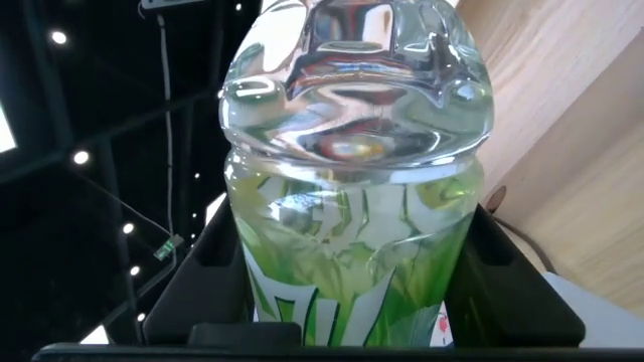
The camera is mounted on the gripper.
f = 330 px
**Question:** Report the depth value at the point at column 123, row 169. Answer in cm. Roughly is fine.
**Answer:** about 274 cm

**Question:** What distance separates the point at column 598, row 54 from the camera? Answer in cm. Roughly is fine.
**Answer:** about 34 cm

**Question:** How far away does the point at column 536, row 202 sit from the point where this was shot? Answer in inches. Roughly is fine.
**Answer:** about 15 in

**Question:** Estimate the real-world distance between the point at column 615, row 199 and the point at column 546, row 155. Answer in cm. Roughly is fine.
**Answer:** about 17 cm

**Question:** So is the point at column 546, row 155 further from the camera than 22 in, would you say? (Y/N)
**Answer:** N

